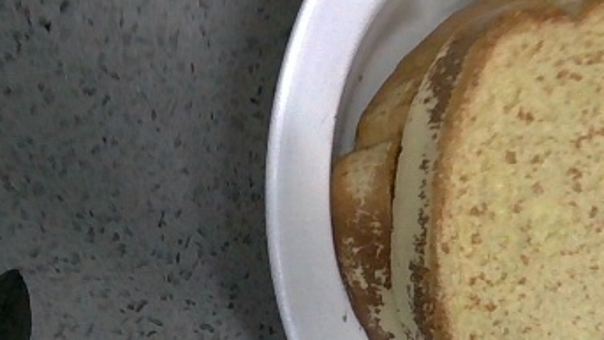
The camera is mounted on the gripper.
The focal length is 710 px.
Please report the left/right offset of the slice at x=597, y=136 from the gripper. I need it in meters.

right 0.077

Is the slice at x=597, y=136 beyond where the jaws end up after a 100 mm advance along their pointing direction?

no

